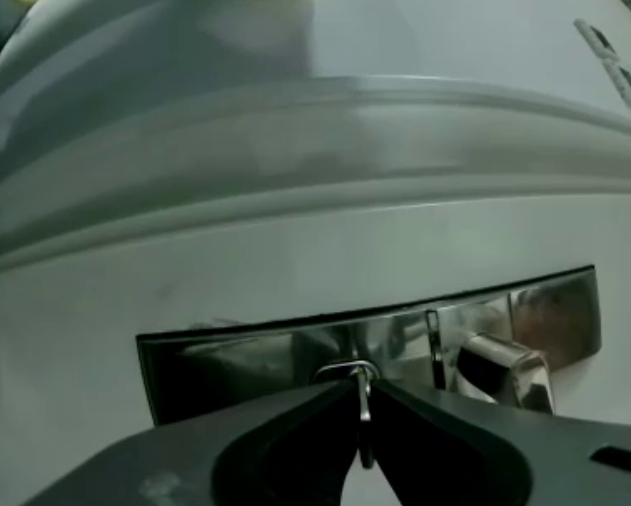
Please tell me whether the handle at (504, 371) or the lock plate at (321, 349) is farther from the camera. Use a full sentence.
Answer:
Ranking the handle at (504, 371) and the lock plate at (321, 349) by depth, the farther comes out as the lock plate.
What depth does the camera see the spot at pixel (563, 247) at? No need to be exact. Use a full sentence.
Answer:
Along the camera's viewing axis, the spot at pixel (563, 247) is 128 mm out.
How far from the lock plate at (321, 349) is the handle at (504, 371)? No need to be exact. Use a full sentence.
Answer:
The distance of the handle at (504, 371) from the lock plate at (321, 349) is about 88 mm.
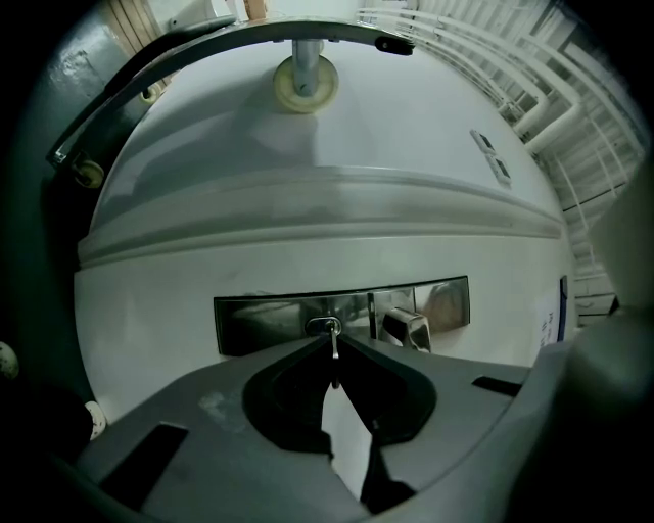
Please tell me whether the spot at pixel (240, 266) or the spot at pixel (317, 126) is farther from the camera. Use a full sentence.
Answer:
Ranking the spot at pixel (240, 266) and the spot at pixel (317, 126) by depth, the farther comes out as the spot at pixel (317, 126).
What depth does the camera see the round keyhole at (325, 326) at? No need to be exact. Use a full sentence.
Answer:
Along the camera's viewing axis, the round keyhole at (325, 326) is 146 mm out.
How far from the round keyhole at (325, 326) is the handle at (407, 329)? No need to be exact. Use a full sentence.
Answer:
The distance of the handle at (407, 329) from the round keyhole at (325, 326) is about 76 mm.
